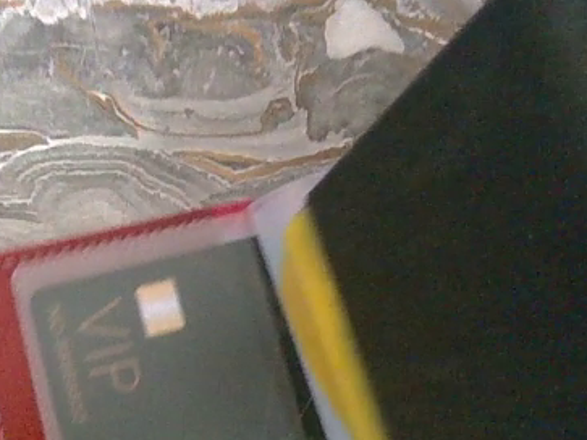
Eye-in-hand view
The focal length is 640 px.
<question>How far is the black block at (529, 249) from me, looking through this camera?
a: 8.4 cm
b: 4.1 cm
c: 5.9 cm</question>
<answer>c</answer>
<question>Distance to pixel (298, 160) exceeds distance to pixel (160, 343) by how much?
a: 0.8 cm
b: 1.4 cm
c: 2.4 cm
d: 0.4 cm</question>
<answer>c</answer>
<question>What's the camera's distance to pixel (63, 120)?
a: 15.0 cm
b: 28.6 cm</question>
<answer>a</answer>
